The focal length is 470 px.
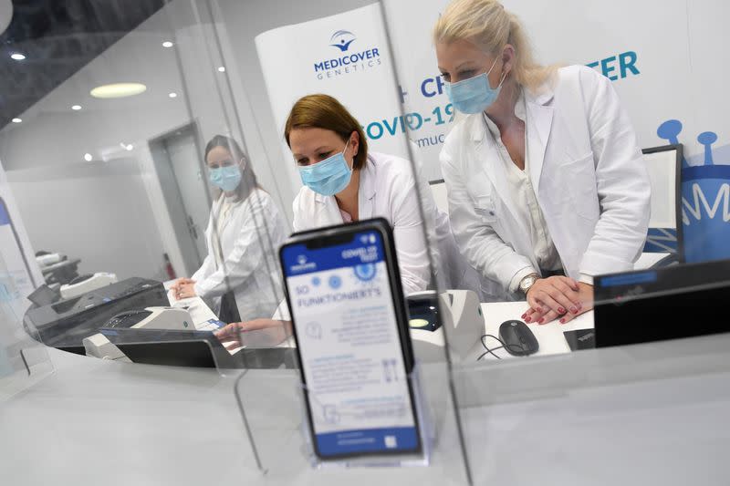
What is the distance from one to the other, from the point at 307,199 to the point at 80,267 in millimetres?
1234

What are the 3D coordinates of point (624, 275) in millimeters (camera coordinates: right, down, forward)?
(362, 46, 650)

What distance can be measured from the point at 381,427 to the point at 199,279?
0.90 m

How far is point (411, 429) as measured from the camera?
19.5 inches

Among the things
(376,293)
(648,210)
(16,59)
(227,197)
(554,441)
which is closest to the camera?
(376,293)

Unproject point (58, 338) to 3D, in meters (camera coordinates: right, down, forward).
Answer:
(-0.89, 0.28, 1.36)

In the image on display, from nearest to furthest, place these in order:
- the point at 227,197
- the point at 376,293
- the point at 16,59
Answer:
the point at 376,293
the point at 227,197
the point at 16,59

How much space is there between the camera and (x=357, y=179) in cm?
77

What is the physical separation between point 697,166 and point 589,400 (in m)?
0.98

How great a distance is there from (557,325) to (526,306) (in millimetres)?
125

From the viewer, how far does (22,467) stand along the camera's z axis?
803 mm

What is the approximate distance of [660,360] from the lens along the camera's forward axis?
2.25 ft

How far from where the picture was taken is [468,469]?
1.68ft

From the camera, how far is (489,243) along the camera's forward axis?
1.27 m

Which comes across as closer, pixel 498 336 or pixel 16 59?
pixel 498 336

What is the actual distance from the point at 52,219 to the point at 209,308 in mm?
892

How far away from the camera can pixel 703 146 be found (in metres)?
1.28

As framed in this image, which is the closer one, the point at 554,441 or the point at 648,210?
the point at 554,441

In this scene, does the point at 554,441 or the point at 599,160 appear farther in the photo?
the point at 599,160

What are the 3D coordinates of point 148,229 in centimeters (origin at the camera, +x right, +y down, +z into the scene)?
(-68, -4, 146)

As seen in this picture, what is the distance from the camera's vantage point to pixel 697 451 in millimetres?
519

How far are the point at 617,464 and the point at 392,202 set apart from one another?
1.45ft

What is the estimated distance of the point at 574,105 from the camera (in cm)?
120
